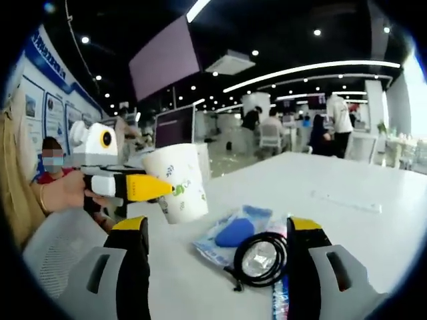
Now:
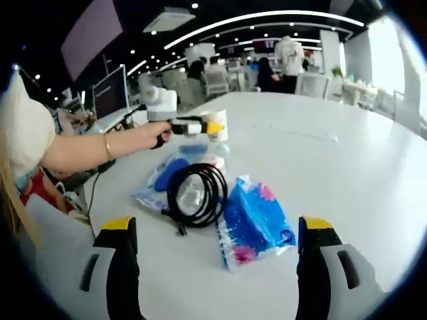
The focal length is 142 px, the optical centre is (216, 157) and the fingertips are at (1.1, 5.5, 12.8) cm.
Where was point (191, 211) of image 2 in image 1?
[256, 273]
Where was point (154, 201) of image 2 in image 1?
[216, 256]
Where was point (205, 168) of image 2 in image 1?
[277, 238]
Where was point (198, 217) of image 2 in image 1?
[260, 279]
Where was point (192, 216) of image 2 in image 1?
[255, 277]
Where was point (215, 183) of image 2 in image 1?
[284, 253]
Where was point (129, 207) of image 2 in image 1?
[185, 254]
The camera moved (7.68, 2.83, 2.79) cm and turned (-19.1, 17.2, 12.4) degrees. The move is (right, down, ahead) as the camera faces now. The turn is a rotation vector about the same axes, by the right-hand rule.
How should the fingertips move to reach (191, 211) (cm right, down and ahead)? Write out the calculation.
Same point in image 1: (256, 273)
Lens distortion: too large to triangulate
Depth by eye ~ 21.5 cm
Right of the camera ~ -4.0 cm
Down from the camera ~ 8.8 cm
Offset = (right, down, depth) - fingertips = (-4.0, 8.8, 21.5) - (1.1, 5.5, 12.8) = (-5.1, 3.3, 8.7) cm
Between the fingers? no
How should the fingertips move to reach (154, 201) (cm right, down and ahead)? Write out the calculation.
Same point in image 1: (216, 256)
Lens distortion: too large to triangulate
Depth by eye ~ 24.6 cm
Right of the camera ~ -12.0 cm
Down from the camera ~ 8.6 cm
Offset = (right, down, depth) - fingertips = (-12.0, 8.6, 24.6) - (1.1, 5.5, 12.8) = (-13.1, 3.1, 11.8) cm
Between the fingers? no
